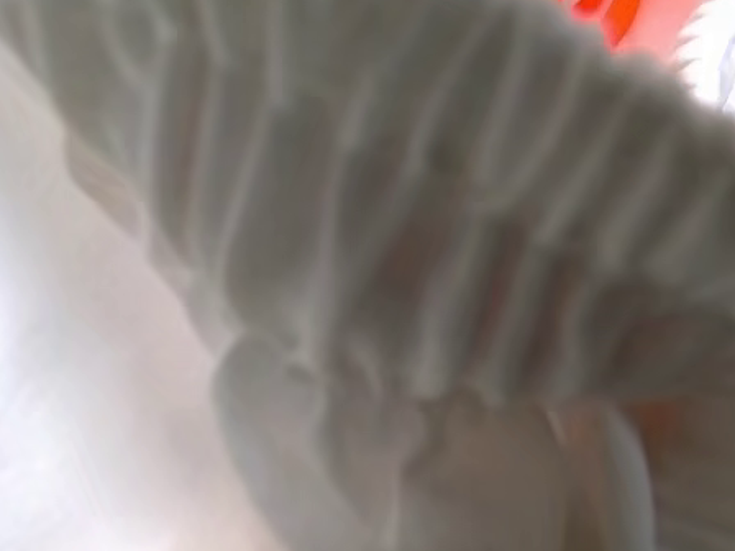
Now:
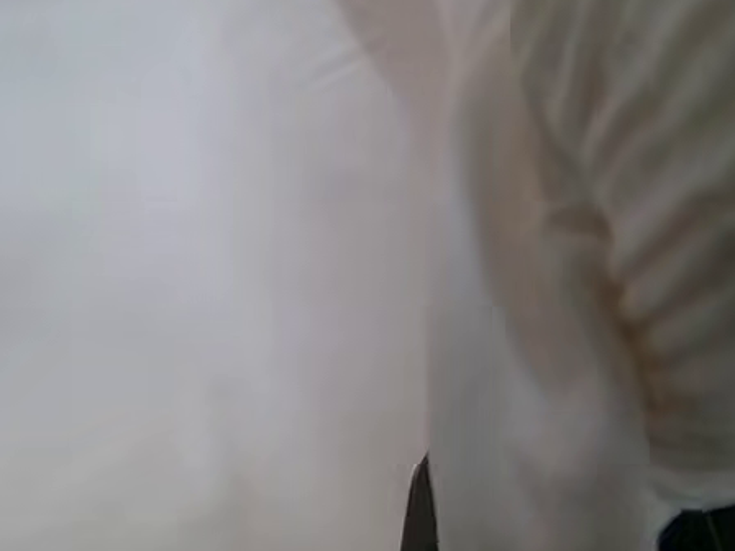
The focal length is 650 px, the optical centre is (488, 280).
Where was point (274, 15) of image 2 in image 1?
hidden
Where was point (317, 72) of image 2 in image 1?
hidden
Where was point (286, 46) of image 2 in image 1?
hidden
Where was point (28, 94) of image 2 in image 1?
out of view
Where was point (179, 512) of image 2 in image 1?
out of view
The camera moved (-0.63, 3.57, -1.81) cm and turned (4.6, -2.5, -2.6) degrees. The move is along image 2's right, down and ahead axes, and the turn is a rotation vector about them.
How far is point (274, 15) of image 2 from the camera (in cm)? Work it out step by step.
Same point in image 1: hidden, so can't triangulate
Depth by eye ≈ 15.1 cm
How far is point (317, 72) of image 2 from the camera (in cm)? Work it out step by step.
Same point in image 1: hidden, so can't triangulate
Depth by eye ≈ 15.7 cm
